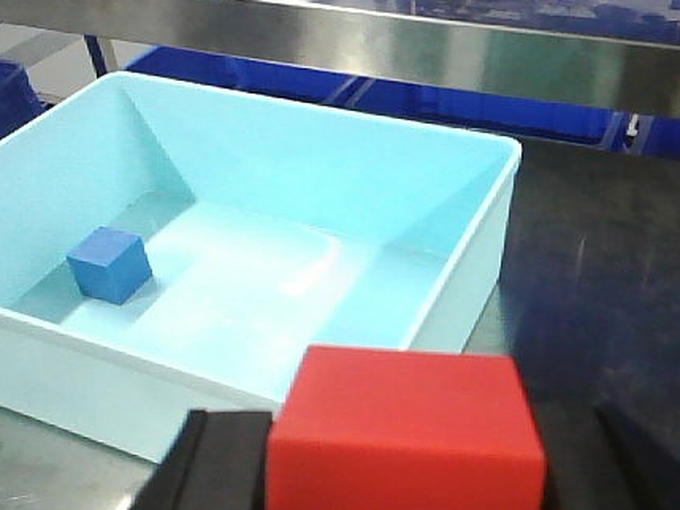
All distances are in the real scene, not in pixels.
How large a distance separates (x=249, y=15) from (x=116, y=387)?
16.00 inches

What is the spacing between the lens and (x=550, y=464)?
0.092m

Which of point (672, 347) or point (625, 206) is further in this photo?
point (625, 206)

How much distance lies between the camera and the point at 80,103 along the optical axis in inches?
21.97

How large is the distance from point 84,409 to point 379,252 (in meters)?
0.224

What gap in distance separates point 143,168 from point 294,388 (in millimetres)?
538

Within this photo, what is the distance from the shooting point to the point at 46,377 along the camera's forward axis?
40.9 cm

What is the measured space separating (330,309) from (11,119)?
85.8cm

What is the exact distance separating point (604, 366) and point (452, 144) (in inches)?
6.42

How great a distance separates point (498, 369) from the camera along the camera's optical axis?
11.3 cm

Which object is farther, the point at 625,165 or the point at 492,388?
the point at 625,165

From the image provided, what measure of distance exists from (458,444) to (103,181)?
534 millimetres

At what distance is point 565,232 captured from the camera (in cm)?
55.0

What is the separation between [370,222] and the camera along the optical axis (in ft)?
1.819

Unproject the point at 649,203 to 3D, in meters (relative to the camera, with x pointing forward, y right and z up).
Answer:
(0.568, 0.229, 0.038)

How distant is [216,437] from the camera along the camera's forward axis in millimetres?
101

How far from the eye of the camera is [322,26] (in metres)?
0.657

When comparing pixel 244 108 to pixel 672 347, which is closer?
pixel 672 347

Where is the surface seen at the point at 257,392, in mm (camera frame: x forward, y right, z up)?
(323, -33, -56)

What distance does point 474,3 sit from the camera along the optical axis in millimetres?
655

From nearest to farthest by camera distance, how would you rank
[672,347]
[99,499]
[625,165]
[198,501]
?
1. [198,501]
2. [99,499]
3. [672,347]
4. [625,165]

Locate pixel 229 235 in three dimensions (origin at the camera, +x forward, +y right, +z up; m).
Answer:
(0.579, -0.081, 0.015)

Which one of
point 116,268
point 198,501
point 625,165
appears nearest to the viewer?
point 198,501
